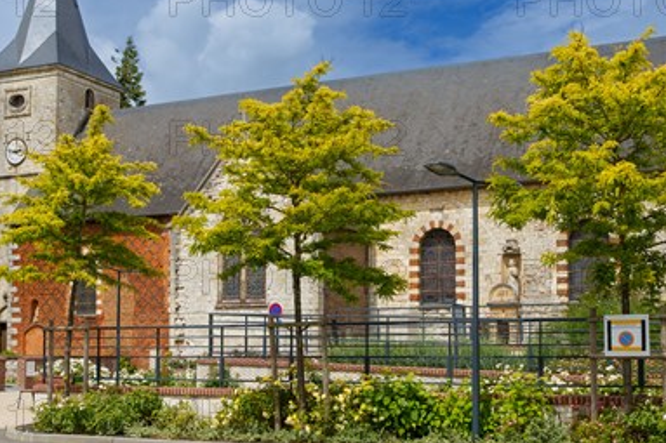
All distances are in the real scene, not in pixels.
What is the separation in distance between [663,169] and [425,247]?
17372 mm

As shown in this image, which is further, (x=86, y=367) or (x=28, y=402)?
(x=28, y=402)

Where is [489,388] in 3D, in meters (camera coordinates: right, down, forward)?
(2.15, 2.29, 15.30)

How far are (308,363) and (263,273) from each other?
46.9 ft

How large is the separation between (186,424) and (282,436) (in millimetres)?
1974

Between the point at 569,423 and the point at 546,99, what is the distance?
14.0 feet

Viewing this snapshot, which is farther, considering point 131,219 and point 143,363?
point 143,363

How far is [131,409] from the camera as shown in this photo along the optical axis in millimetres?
17090

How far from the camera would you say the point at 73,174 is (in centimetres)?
1941

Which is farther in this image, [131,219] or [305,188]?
[131,219]

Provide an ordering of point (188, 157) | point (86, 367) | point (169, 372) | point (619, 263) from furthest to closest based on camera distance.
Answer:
point (188, 157) > point (169, 372) > point (86, 367) > point (619, 263)

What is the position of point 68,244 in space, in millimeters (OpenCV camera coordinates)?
(-4719, 402, 19832)

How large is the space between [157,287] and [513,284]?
1194 cm

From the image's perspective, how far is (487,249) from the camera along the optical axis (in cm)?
3119

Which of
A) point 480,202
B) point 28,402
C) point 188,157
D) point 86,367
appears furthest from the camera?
point 188,157

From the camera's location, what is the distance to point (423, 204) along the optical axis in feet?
105

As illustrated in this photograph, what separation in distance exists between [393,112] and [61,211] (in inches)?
685

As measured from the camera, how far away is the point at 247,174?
16.2 meters

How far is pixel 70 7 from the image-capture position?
45.4 meters

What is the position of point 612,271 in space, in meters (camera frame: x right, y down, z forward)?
(3.76, 0.68, 14.88)

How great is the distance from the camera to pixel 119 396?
1749cm

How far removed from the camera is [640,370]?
1507 centimetres

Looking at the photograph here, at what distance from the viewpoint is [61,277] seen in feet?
65.6
